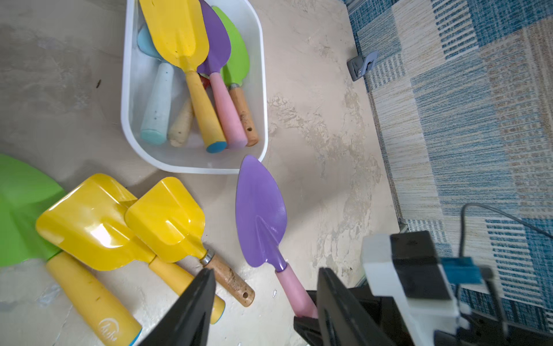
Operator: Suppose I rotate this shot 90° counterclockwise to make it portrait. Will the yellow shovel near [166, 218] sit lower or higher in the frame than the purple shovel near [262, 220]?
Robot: lower
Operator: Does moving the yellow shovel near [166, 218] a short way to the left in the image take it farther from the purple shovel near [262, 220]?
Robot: yes
